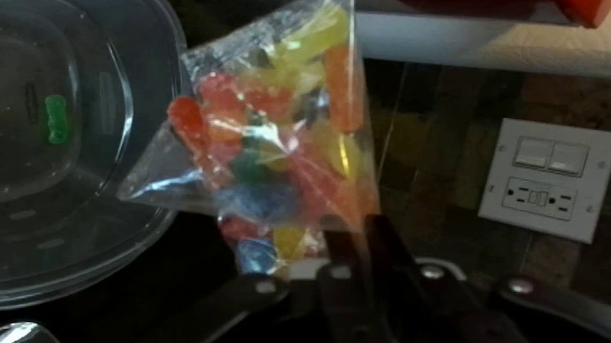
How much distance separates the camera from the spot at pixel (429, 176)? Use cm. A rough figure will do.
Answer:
Maybe 67 centimeters.
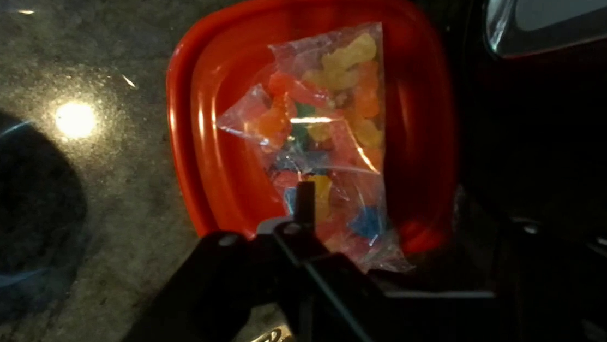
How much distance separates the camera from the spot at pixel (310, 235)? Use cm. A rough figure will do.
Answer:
Maybe 12 centimeters.
